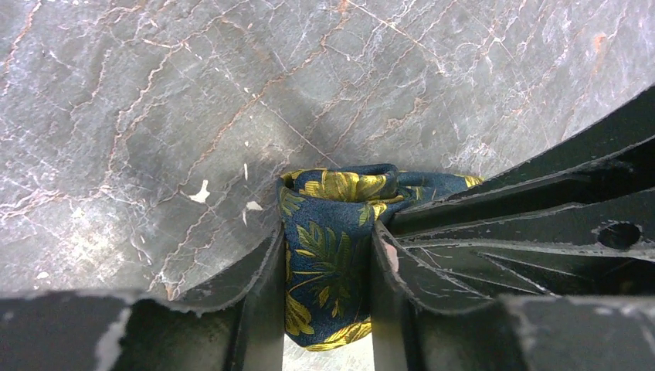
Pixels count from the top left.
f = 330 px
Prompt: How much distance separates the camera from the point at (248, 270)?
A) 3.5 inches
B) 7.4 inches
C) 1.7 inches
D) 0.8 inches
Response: A)

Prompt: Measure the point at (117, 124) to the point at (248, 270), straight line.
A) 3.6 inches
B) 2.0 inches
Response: A)

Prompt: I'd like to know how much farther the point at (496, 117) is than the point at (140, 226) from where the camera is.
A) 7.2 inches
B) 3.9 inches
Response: B)

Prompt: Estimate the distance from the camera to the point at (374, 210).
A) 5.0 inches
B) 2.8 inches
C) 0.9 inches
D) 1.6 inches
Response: A)

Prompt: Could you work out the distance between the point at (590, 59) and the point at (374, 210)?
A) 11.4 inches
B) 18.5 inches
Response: A)

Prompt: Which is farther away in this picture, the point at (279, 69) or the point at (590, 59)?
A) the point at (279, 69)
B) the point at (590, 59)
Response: B)

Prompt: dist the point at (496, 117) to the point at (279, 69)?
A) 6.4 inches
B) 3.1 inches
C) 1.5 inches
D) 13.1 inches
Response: A)

